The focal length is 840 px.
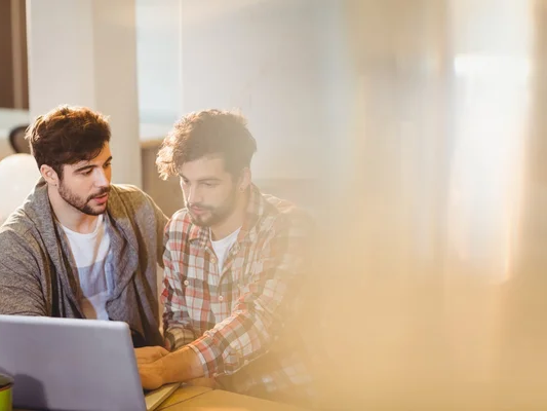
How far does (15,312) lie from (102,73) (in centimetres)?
60

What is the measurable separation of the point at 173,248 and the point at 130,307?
0.59 ft

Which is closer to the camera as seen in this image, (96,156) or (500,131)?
(500,131)

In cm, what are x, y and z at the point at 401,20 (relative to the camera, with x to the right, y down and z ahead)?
(25, -36, 166)

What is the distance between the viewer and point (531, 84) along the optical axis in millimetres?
1576

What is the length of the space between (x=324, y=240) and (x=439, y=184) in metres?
0.28

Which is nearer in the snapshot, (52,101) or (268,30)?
(268,30)

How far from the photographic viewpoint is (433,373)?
1.73 m

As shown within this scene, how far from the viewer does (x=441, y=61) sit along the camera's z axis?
163cm

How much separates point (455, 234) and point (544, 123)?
0.89 ft

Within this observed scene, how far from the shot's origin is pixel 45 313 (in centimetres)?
188

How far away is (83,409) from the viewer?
1.65 m

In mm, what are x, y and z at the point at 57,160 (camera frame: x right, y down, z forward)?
(-479, -99, 1871)

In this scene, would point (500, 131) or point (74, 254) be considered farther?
point (74, 254)

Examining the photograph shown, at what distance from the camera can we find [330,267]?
1.79 m

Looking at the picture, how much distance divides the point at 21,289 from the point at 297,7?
2.81ft

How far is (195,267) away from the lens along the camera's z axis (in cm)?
191

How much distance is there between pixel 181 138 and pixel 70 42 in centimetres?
44

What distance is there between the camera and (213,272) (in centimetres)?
189

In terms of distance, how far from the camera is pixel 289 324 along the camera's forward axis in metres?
1.85

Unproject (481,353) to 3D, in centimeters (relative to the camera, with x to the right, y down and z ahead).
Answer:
(41, 29, 168)
